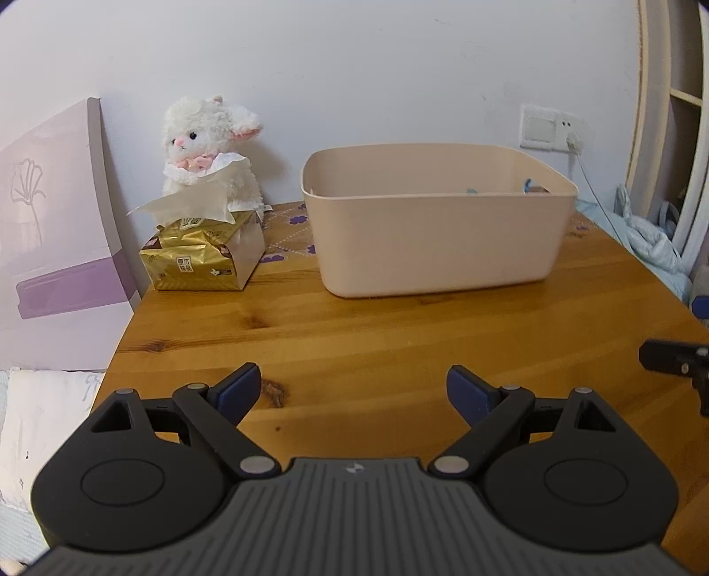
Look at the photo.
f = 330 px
What depth would a depth sensor at the camera report for the spot at (503, 143), in cm? Digits only. Answer: 55.9
From this vantage point, how far off is the spot at (121, 271), in cm? Digits only. Answer: 49.8
The spot at (85, 365): less than 100 centimetres from camera? Yes or no? Answer: yes
